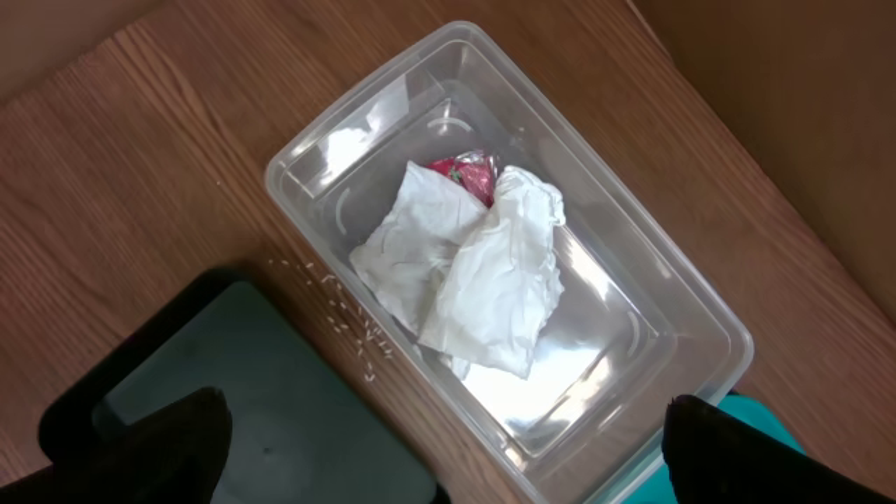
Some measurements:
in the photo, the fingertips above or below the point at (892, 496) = above
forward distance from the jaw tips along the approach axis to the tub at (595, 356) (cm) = 25.1
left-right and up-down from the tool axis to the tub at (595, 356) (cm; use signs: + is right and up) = [12.9, -18.8]
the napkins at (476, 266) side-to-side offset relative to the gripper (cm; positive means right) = 2.0
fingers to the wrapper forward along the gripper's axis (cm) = 31.3
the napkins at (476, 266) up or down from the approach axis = down
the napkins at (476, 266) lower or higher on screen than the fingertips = higher
